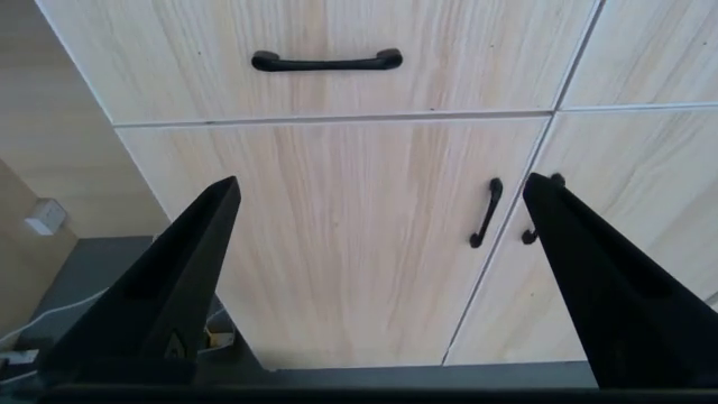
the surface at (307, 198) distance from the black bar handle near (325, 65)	196 mm
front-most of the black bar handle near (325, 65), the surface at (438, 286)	The black bar handle near (325, 65)
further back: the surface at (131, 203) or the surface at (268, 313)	The surface at (131, 203)
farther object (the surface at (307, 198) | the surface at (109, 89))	The surface at (307, 198)
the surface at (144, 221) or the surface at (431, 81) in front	The surface at (431, 81)
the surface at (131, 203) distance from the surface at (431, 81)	1062 mm
